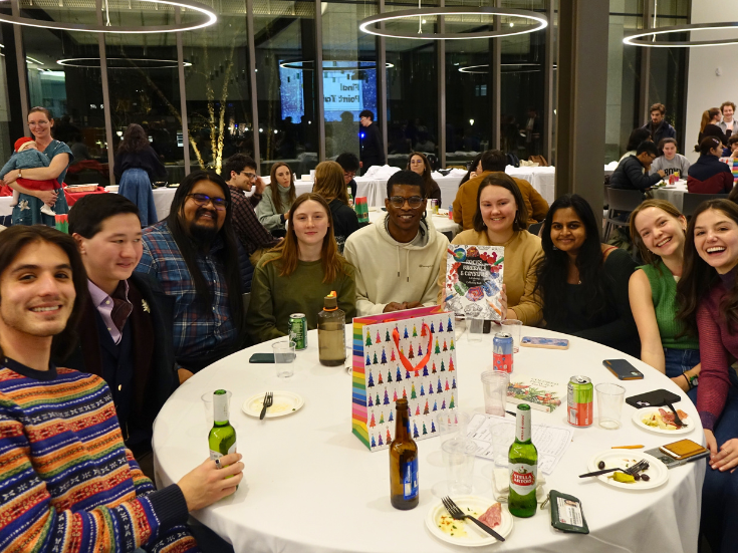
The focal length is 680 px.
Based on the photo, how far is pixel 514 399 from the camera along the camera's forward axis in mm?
2032

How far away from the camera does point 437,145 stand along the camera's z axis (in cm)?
1186

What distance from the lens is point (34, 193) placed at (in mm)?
5756

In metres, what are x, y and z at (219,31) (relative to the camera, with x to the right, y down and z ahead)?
(-2.32, -3.81, 10.71)

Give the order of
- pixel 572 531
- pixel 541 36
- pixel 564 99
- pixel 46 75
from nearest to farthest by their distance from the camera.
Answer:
pixel 572 531 < pixel 564 99 < pixel 46 75 < pixel 541 36

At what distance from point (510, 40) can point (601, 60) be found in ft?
28.3

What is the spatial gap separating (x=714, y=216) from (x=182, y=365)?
223cm

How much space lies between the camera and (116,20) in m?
10.5

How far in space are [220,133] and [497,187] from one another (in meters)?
8.39

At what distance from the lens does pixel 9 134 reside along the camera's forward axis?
9.93 m

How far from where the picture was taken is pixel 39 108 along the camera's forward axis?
592 centimetres

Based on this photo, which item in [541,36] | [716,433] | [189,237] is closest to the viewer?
[716,433]

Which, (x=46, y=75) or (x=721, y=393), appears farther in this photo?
(x=46, y=75)

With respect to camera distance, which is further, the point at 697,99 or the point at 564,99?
the point at 697,99

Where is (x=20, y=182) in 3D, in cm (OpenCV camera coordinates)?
(-284, -77, 571)

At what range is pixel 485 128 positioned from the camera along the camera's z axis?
1210 centimetres

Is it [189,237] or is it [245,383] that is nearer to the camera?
[245,383]

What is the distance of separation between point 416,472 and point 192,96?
1015 cm

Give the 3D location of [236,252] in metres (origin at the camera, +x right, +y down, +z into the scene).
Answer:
(-0.61, -0.11, 3.17)

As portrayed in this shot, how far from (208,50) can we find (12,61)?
8.85ft

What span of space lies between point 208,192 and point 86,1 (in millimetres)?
8744

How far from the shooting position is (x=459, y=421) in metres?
1.78

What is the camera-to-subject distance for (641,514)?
4.69ft
